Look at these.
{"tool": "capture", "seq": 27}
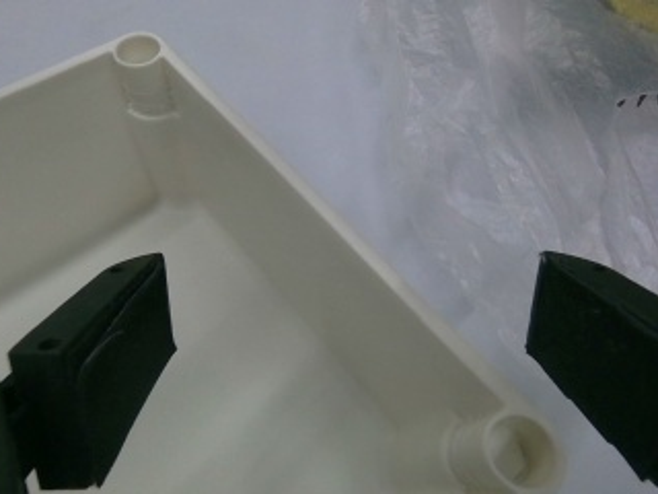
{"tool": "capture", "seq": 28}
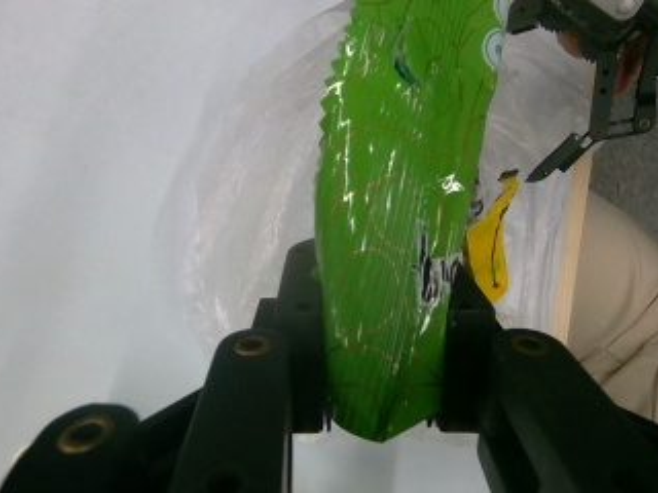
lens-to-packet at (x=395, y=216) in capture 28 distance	79 millimetres.
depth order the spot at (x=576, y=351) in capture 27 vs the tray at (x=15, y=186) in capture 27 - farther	The tray at (x=15, y=186) in capture 27.
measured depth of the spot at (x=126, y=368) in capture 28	303 millimetres.
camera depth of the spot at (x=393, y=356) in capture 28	79 millimetres.
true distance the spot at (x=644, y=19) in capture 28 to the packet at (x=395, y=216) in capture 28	273 millimetres.
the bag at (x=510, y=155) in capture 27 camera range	261 millimetres.
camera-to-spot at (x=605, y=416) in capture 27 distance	78 millimetres.
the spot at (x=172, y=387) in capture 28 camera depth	305 millimetres.
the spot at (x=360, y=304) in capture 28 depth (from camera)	79 millimetres.
